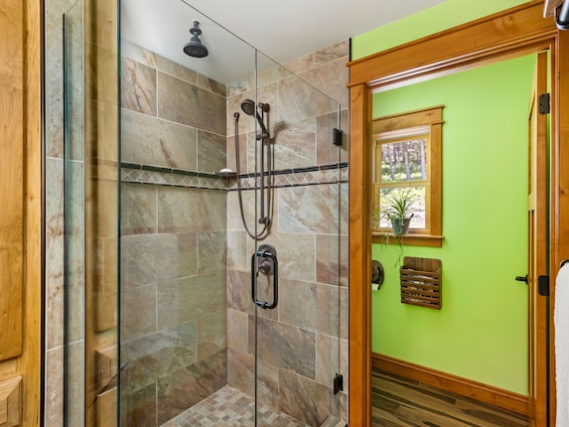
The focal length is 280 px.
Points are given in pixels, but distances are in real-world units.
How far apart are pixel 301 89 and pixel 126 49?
0.94m

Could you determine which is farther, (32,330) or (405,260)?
(405,260)

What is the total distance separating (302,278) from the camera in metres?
1.70

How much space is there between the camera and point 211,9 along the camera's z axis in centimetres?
146

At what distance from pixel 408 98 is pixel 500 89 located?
2.19 ft

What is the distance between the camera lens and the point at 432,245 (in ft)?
7.88

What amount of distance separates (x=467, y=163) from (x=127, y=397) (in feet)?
8.69

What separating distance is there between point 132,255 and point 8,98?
665 mm

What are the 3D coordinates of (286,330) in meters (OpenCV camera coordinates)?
(0.01, 0.68, 1.67)

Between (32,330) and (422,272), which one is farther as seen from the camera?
(422,272)

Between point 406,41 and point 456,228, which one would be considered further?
point 456,228

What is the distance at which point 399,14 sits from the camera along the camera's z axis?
1.47 metres

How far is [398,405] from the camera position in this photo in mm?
2109

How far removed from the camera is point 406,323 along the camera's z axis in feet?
8.21

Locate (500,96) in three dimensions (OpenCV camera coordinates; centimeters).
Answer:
(164, -88, 211)

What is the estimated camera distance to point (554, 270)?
3.74 feet

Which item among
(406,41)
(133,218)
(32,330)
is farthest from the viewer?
(406,41)

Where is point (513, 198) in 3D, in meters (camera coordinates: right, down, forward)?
(1.69, -0.11, 2.06)

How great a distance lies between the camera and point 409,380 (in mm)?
2418

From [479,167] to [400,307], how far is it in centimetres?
134

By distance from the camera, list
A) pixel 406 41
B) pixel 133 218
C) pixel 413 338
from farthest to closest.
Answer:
1. pixel 413 338
2. pixel 406 41
3. pixel 133 218

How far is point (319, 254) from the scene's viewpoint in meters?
1.71

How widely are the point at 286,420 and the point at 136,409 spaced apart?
32.4 inches
